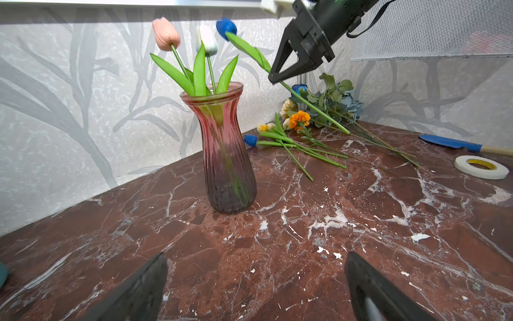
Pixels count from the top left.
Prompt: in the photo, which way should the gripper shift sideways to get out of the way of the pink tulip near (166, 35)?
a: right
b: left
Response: a

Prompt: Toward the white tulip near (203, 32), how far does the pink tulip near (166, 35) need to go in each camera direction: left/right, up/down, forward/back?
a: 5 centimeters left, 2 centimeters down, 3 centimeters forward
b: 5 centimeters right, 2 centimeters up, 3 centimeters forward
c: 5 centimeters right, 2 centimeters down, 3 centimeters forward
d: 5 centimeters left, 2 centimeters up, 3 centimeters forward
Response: b

